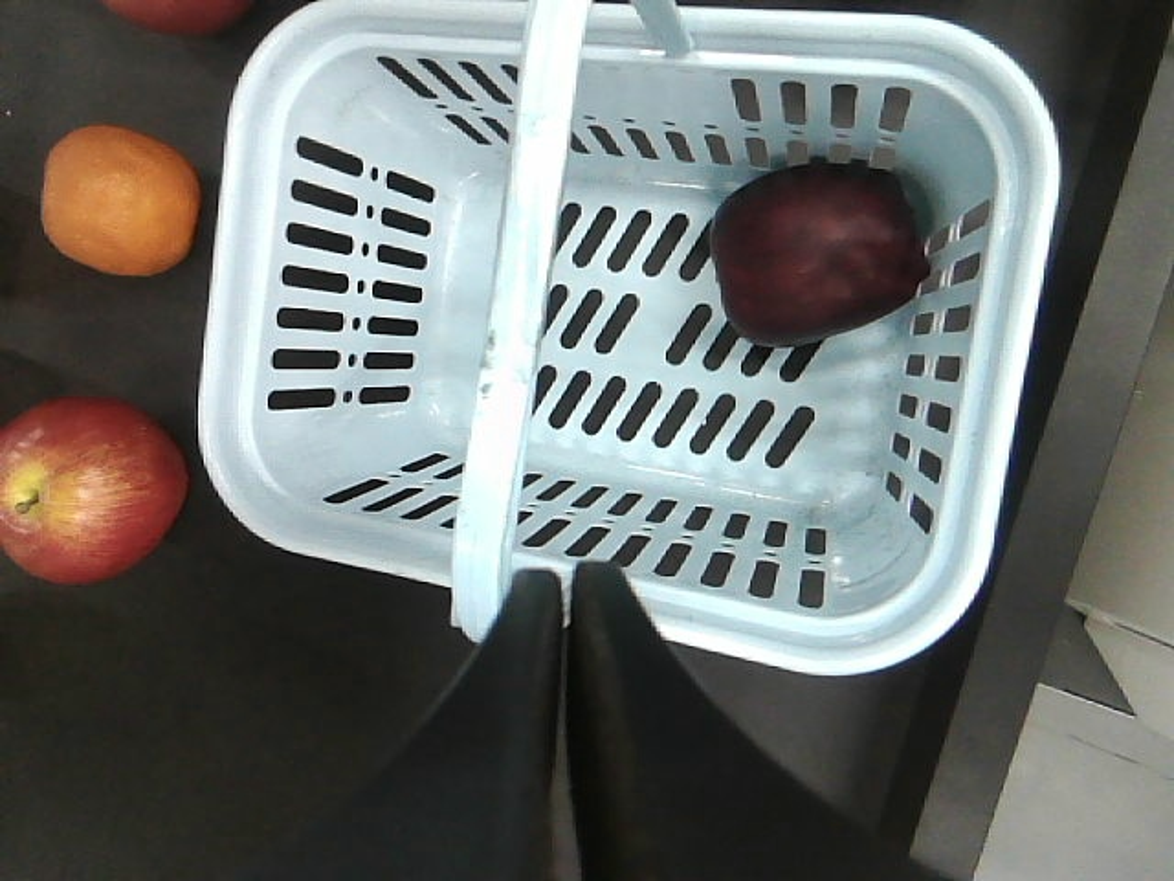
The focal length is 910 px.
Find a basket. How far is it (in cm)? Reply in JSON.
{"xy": [413, 417], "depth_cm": 44.5}
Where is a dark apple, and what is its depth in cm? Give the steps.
Pixel: (817, 248)
Endpoints: (718, 278), (913, 220)
Span in the image = sqrt((913 - 718)**2 + (278 - 220)**2) = 203 px
Actual span ~ 7.4 cm
Distance = focal length * actual span / span in the image = 910 * 7.4 / 203 = 33.2 cm
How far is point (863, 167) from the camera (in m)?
0.343
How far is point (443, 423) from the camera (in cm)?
45.4
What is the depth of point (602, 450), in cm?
43.8
